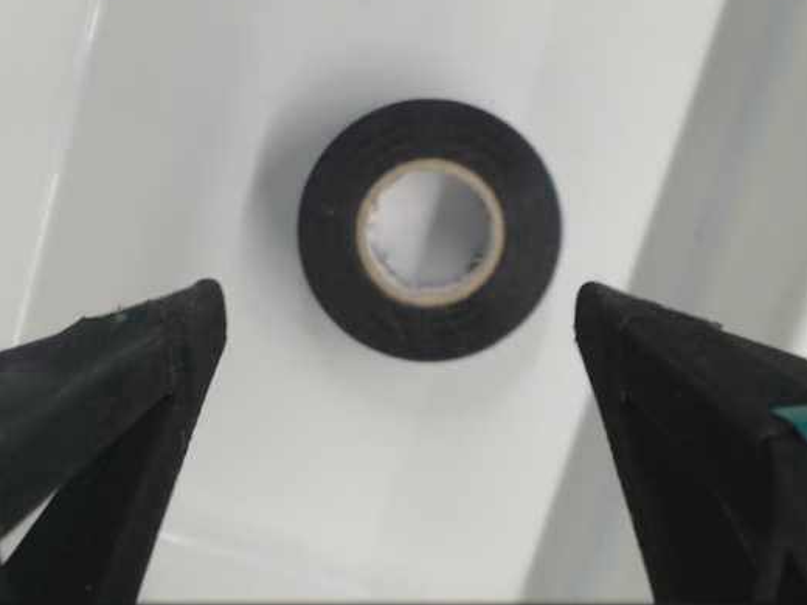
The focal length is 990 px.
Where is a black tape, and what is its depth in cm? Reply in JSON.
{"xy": [398, 134], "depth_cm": 23.9}
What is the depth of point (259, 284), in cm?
26.4
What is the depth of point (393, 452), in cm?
27.1
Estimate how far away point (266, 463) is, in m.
0.27
